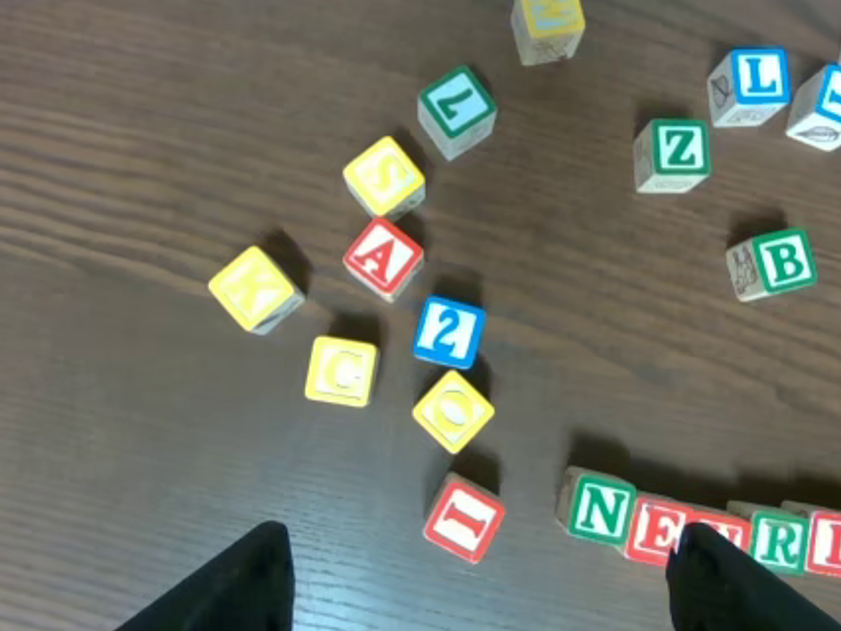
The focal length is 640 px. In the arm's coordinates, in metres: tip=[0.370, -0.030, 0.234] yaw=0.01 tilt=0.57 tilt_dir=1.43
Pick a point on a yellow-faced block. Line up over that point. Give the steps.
Yellow-faced block: pixel (453, 413)
Where the gripper would land: (429, 449)
Error right in the picture ≈ 0.011 m
Error up in the picture ≈ 0.020 m
Picture right, in the arm's axes = (cos(yaw), sin(yaw)) = (cos(0.01), sin(0.01)) = (1.000, 0.010)
Picture up, in the arm's axes = (-sin(yaw), cos(yaw)) = (-0.010, 1.000)
Move = error right * picture right + error up * picture up = 0.011 * (1.000, 0.010) + 0.020 * (-0.010, 1.000) = (0.011, 0.020) m
Target = tip + move = (0.370, -0.030) + (0.011, 0.020) = (0.381, -0.010) m
Length of the move = sqrt(0.011^2 + 0.020^2) = 0.023 m
Lined up before moving (within 0.02 m)? 0.023 >= 0.02, so no
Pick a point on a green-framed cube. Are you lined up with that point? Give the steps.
Green-framed cube: pixel (672, 142)
Where the gripper would land: (429, 449)
Error right in the picture ≈ 0.121 m
Error up in the picture ≈ 0.158 m
Picture right, in the arm's axes = (cos(yaw), sin(yaw)) = (cos(0.01), sin(0.01)) = (1.000, 0.010)
Picture up, in the arm's axes = (-sin(yaw), cos(yaw)) = (-0.010, 1.000)
Move = error right * picture right + error up * picture up = 0.121 * (1.000, 0.010) + 0.158 * (-0.010, 1.000) = (0.119, 0.159) m
Target = tip + move = (0.370, -0.030) + (0.119, 0.159) = (0.489, 0.129) m
Length of the move = sqrt(0.119^2 + 0.159^2) = 0.199 m
Lined up (within 0.02 m)? 0.199 >= 0.02, so no
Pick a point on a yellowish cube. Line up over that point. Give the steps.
Yellowish cube: pixel (383, 174)
Where the gripper would land: (429, 449)
Error right in the picture ≈ -0.026 m
Error up in the picture ≈ 0.135 m
Picture right, in the arm's axes = (cos(yaw), sin(yaw)) = (cos(0.01), sin(0.01)) = (1.000, 0.010)
Picture up, in the arm's axes = (-sin(yaw), cos(yaw)) = (-0.010, 1.000)
Move = error right * picture right + error up * picture up = -0.026 * (1.000, 0.010) + 0.135 * (-0.010, 1.000) = (-0.027, 0.135) m
Target = tip + move = (0.370, -0.030) + (-0.027, 0.135) = (0.343, 0.105) m
Length of the move = sqrt((-0.027)^2 + 0.135^2) = 0.138 m
Lined up before moving (within 0.02 m)? 0.138 >= 0.02, so no
